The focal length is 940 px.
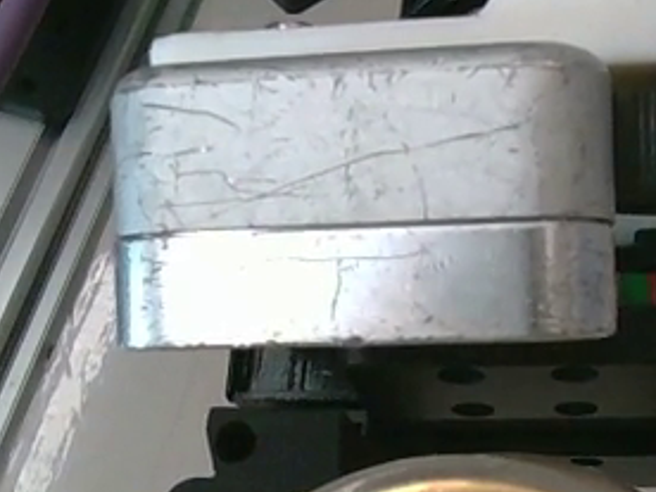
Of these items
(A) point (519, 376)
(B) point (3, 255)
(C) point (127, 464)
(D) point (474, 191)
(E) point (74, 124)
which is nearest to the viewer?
(D) point (474, 191)

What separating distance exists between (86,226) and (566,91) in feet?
1.200

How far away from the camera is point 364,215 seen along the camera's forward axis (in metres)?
0.073

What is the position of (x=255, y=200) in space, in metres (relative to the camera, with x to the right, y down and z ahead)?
(-0.005, -0.003, 0.075)

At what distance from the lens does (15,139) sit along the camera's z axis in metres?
0.432

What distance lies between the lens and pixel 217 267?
0.075 m

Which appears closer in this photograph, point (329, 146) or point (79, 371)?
point (329, 146)

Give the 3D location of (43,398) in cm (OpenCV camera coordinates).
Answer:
(-10.8, 6.0, 38.2)

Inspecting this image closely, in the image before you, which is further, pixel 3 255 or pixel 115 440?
pixel 3 255

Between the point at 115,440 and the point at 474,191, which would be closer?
the point at 474,191

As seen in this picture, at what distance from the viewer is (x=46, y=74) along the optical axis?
431 mm

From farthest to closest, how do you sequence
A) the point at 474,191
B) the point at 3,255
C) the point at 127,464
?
the point at 3,255, the point at 127,464, the point at 474,191

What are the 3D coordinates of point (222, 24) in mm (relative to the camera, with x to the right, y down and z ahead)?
(-47, -102, 458)

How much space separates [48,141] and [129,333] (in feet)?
1.223

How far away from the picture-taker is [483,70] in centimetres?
7.2

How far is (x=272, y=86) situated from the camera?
0.076m

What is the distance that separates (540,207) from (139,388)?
33.1cm

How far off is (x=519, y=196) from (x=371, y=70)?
15 mm

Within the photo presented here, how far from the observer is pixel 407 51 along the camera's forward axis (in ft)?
0.244

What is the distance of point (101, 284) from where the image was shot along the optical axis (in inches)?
15.89

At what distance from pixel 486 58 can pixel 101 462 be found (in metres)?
0.328

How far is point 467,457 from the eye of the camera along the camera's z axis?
2.68 inches
